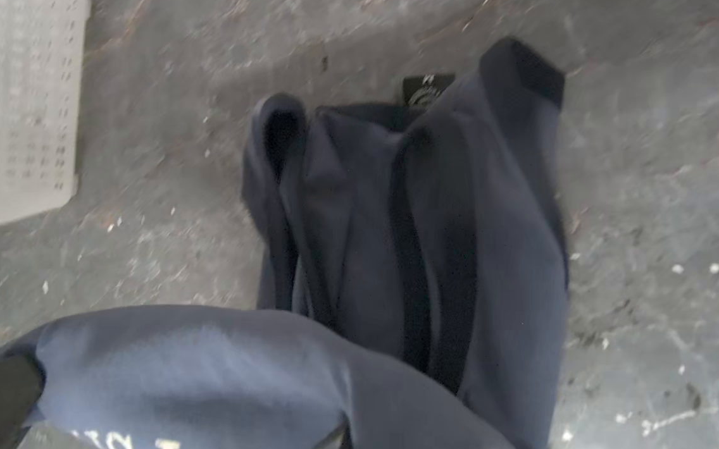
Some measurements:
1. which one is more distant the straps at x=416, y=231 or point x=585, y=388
straps at x=416, y=231
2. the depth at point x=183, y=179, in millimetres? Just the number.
343
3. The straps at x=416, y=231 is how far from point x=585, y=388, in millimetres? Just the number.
112
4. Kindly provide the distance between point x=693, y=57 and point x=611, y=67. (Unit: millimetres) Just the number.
32
